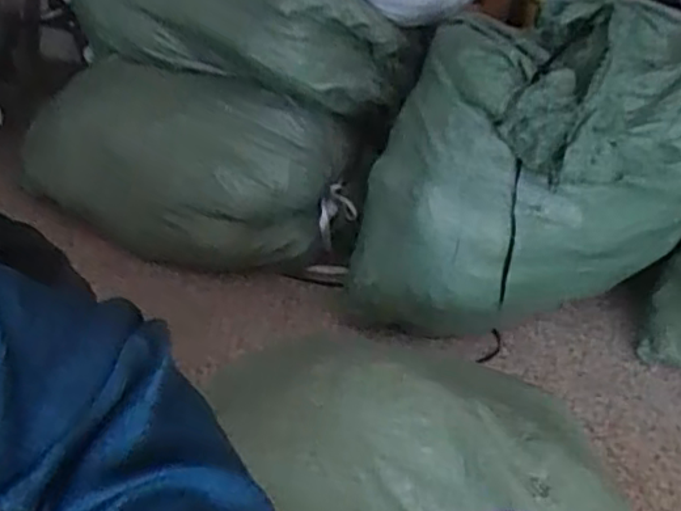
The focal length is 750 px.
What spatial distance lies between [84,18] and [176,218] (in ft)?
2.071

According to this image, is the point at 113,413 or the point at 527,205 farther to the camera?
the point at 527,205

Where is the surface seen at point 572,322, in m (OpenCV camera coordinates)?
(0.483, 0.140, 1.540)

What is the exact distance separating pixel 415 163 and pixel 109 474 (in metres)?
1.127

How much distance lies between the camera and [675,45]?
1324mm

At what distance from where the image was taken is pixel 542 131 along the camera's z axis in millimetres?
1243

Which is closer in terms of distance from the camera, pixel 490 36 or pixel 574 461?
pixel 574 461

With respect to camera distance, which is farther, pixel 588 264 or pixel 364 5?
pixel 364 5

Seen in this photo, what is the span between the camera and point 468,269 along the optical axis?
1393mm

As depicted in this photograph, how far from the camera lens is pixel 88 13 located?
1826mm

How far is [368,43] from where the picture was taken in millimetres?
1661

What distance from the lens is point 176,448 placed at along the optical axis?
1.068 ft

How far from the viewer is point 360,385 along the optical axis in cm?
71.7

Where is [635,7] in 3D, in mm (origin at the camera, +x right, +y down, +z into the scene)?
(554, -465, 1384)

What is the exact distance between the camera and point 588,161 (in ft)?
3.929

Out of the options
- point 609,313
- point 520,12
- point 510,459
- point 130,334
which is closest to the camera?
point 130,334

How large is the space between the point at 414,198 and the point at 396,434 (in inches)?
27.88

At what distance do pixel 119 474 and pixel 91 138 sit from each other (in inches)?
64.52

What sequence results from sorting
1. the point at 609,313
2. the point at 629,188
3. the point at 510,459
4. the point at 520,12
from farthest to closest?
the point at 520,12 > the point at 609,313 > the point at 629,188 > the point at 510,459

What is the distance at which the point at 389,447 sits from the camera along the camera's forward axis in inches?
27.38

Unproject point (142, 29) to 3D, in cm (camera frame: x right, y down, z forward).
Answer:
(-46.7, -53.3, 177.0)

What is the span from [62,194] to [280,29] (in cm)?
67.2

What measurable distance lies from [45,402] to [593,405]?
1213mm
